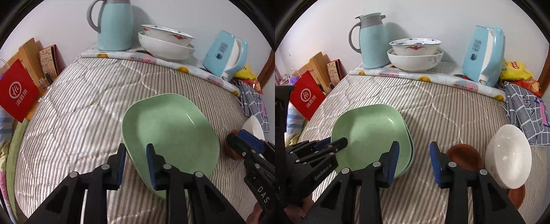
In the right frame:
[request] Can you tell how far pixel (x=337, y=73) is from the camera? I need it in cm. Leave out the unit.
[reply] 56.4
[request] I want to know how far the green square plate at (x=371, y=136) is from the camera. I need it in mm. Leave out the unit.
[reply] 188
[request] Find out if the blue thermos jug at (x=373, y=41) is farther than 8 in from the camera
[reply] yep
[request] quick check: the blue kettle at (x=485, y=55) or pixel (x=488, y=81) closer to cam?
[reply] blue kettle at (x=485, y=55)
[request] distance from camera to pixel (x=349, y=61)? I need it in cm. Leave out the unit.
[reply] 52.9
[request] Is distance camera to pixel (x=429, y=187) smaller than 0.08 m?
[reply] nope
